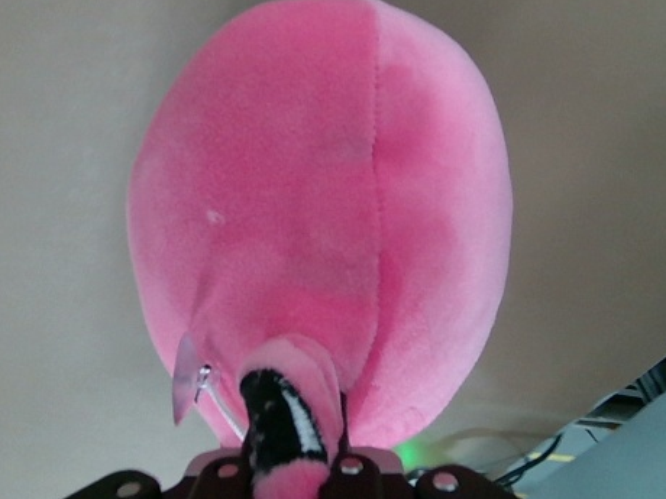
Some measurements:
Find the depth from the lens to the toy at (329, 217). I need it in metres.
0.158
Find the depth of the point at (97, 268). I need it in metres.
0.615
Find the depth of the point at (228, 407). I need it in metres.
0.170
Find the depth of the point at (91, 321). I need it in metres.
0.682
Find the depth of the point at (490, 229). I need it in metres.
0.170
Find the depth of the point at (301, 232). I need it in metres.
0.160
